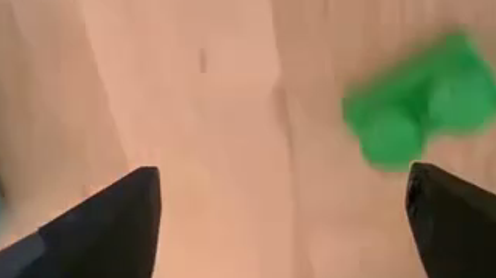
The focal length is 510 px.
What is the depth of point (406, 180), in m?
0.263
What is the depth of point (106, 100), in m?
0.271
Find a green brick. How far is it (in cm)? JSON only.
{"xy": [420, 103], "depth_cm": 22.0}
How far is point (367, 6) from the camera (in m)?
0.227
